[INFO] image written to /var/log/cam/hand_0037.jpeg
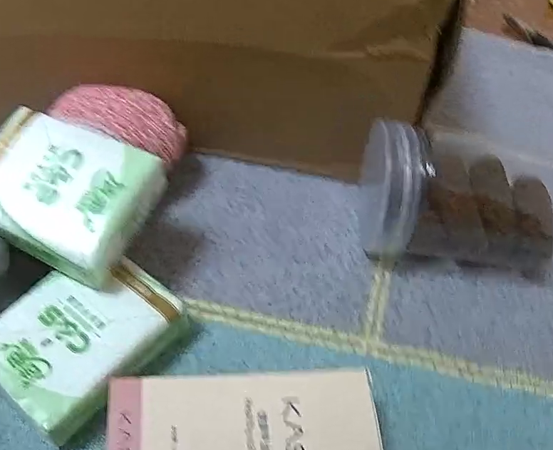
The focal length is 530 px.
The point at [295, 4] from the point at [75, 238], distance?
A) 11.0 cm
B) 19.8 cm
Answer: A
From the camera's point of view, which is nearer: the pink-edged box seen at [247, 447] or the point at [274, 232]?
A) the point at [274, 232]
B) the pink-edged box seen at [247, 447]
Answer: B
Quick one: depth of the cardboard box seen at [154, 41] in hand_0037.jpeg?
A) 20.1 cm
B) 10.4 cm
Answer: A
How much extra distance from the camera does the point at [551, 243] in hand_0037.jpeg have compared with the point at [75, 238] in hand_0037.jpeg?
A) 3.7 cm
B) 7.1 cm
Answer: A
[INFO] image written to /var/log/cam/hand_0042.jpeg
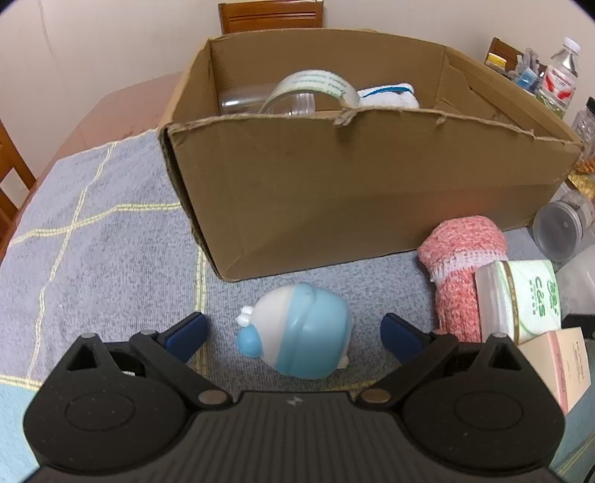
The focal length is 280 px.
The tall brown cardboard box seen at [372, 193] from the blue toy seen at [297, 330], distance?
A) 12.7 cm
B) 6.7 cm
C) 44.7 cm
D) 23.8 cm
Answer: B
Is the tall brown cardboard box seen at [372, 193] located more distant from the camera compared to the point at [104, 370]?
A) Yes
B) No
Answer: A
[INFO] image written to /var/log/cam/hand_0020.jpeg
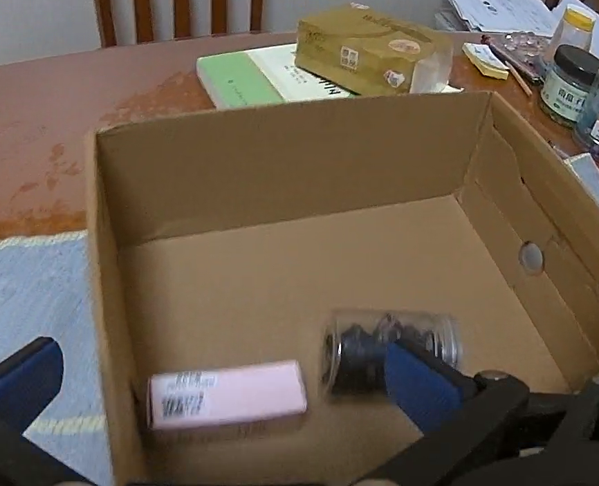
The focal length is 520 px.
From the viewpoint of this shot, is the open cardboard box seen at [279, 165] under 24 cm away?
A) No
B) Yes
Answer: A
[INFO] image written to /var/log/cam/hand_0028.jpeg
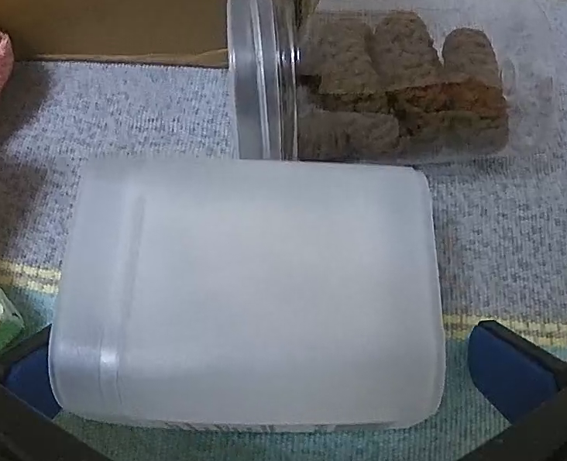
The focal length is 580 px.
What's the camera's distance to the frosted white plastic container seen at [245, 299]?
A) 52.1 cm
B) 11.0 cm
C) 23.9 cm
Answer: B
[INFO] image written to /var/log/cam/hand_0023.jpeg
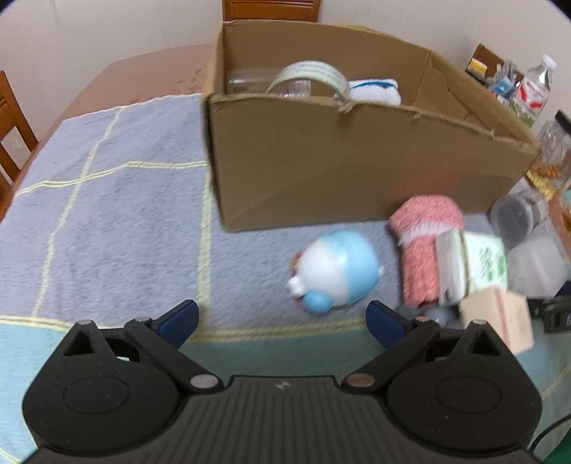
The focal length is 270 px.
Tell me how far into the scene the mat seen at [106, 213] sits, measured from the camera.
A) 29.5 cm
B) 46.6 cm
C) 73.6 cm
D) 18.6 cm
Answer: D
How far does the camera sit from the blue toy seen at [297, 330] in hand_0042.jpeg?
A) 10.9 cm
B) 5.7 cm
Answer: A
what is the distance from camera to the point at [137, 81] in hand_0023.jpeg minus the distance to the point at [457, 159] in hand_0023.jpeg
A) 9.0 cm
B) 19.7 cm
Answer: B
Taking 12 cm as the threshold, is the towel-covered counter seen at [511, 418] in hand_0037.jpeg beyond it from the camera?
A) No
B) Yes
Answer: B
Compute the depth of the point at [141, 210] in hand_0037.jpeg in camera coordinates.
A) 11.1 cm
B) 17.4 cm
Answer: B
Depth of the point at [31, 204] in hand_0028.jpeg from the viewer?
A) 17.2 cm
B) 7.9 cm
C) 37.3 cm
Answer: A
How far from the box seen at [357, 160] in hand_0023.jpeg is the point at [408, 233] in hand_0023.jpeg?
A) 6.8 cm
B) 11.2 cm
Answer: A
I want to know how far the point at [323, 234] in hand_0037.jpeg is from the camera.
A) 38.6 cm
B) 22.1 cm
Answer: B
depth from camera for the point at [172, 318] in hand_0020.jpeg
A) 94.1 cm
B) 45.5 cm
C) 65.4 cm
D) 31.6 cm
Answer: D
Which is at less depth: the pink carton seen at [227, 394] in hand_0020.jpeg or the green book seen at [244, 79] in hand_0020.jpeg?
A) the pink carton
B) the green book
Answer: A
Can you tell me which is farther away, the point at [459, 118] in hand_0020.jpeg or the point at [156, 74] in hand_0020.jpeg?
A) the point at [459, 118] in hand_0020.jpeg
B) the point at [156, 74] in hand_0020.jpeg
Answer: B
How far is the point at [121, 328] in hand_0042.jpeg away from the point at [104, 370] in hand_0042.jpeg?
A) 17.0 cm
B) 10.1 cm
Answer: B
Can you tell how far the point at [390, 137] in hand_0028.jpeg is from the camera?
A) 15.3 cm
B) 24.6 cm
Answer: A
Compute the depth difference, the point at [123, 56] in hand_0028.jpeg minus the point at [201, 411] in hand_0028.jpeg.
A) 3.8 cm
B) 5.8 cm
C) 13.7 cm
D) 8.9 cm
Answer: D
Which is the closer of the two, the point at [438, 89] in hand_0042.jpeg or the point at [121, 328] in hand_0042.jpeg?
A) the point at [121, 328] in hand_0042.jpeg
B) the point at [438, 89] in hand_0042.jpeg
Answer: A
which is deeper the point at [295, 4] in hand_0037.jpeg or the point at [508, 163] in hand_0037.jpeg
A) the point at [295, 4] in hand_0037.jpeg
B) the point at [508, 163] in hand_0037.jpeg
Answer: B
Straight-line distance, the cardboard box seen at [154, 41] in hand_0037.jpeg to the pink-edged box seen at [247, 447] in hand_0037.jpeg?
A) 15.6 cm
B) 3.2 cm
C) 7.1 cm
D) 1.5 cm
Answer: A
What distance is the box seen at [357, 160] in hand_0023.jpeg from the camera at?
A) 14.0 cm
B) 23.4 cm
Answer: A
